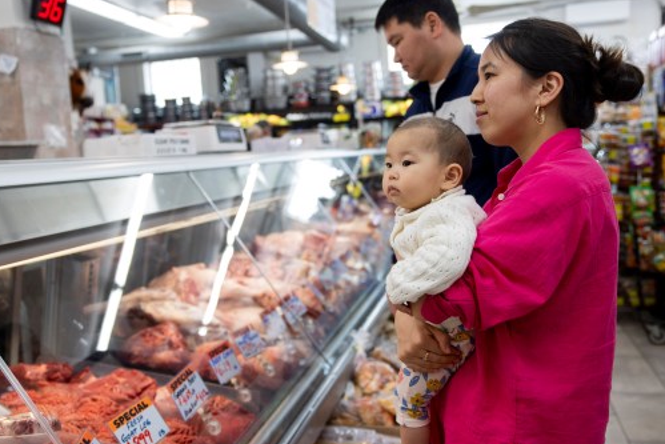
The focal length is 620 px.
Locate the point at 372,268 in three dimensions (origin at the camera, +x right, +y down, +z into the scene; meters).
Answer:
(0.28, 0.33, 4.32)

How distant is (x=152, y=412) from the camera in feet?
5.48

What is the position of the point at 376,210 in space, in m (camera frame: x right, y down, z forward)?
(0.37, -0.10, 5.12)

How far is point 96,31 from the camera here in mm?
13696

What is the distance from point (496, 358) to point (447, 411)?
0.60 feet

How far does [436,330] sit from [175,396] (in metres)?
0.96

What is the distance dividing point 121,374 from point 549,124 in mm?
1599

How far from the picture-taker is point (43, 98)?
21.1 ft

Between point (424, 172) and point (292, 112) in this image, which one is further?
point (292, 112)

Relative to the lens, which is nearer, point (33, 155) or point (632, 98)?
point (632, 98)

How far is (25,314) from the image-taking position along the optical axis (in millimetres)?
2152

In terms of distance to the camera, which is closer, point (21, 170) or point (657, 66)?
point (21, 170)

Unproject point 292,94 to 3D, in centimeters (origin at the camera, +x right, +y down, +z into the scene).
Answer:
(-84, -269, 1296)

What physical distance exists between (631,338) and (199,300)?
4502 millimetres

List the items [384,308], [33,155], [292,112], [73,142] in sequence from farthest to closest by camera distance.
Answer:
1. [292,112]
2. [73,142]
3. [384,308]
4. [33,155]

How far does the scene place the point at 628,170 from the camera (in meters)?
6.16

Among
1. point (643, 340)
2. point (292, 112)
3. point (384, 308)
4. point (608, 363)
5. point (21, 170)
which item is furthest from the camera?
point (292, 112)

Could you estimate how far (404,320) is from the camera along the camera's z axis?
4.36 feet

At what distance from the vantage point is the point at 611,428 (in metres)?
3.84

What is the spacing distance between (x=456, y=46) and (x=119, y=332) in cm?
170

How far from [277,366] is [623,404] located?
285 centimetres

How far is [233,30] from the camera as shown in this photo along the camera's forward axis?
1436 cm

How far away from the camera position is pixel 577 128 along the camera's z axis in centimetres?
128
